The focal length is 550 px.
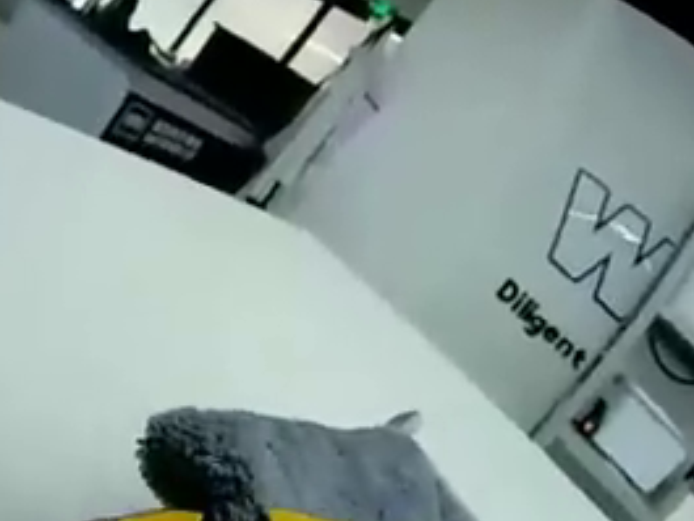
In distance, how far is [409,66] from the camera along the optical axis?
2.67 meters

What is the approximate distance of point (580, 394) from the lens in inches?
69.92

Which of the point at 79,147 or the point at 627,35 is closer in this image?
the point at 79,147

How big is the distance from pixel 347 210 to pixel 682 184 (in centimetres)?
167.7

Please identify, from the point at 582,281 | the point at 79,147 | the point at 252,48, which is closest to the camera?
the point at 79,147

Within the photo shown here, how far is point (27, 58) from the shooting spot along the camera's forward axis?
2.16 metres

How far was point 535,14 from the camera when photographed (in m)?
2.51

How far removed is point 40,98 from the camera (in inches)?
81.66

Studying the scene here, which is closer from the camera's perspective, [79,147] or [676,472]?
[79,147]

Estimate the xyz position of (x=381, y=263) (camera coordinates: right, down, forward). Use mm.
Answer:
(167, 13, 2689)

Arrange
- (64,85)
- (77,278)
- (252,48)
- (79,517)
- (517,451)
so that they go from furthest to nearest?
(252,48) → (64,85) → (517,451) → (77,278) → (79,517)

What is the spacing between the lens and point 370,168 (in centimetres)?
269.9

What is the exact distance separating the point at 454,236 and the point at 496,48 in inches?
37.93

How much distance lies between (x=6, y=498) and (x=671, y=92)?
2928mm

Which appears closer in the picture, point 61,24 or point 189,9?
point 61,24

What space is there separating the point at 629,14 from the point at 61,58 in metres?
2.76

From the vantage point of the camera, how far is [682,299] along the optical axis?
71.88 inches

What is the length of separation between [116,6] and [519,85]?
191.9 cm

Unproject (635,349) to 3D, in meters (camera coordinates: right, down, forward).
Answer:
(1.327, 0.388, 2.256)

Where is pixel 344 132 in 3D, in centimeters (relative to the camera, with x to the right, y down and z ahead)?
(0.0, -61.6, 264.1)

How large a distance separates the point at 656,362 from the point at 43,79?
9.860ft

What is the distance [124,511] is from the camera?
0.17 meters

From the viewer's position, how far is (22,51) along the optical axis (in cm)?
218.4
